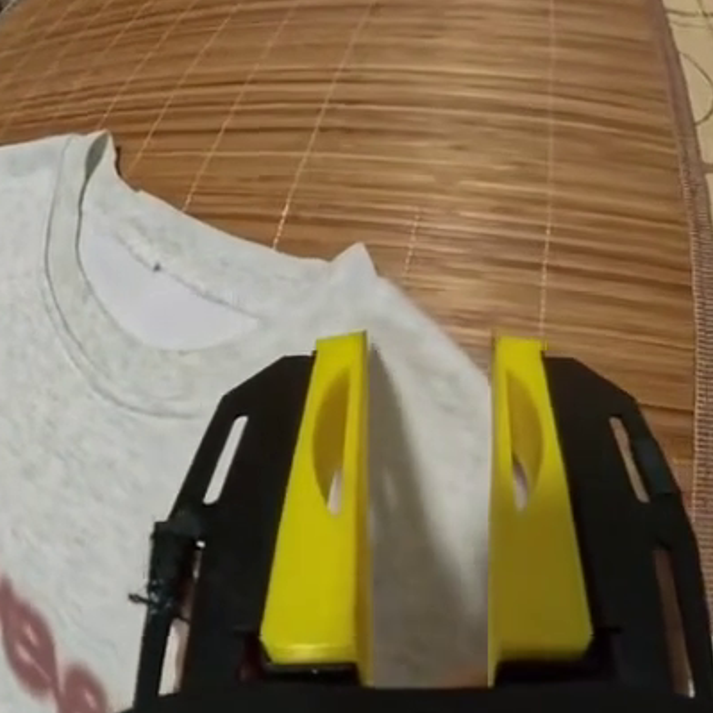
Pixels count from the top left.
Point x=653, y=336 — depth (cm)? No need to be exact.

about 18 cm

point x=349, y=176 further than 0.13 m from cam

yep

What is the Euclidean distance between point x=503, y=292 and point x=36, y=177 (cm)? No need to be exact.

about 31 cm

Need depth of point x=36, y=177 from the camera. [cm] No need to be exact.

about 29 cm

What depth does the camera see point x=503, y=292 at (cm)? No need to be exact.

about 20 cm

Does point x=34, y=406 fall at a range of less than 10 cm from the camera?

nope

